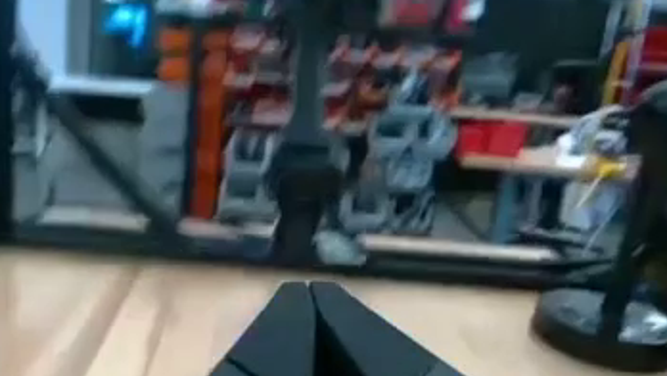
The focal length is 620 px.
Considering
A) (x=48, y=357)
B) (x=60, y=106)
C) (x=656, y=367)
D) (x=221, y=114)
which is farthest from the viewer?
(x=221, y=114)

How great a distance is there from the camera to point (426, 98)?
2.197m

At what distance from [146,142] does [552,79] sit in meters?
2.573

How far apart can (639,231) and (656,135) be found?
0.090m

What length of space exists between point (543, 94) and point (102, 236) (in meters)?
3.673

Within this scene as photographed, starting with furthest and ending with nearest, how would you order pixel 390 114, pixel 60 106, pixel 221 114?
pixel 221 114
pixel 390 114
pixel 60 106

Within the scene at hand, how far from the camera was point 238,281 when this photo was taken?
66.9 centimetres

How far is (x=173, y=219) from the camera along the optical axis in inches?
27.75

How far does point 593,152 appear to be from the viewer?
2471 mm

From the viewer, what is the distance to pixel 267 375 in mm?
69

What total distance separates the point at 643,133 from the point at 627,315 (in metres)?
0.218

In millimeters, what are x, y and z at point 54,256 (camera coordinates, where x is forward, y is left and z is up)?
(662, 316, -77)

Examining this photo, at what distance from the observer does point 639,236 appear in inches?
21.83

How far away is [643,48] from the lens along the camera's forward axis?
3.766 metres

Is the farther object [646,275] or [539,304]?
[539,304]

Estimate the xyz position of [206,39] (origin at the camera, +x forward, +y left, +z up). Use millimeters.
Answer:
(2397, 508, 582)

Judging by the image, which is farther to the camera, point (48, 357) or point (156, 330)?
point (156, 330)

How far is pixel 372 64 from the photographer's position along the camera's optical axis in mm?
2206

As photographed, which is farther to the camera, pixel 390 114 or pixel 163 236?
pixel 390 114

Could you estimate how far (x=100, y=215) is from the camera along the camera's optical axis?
763 millimetres

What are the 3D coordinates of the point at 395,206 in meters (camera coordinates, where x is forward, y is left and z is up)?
(2.270, -0.209, -0.066)

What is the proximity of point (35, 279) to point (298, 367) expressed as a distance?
61.1cm

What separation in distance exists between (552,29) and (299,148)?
149.81 inches
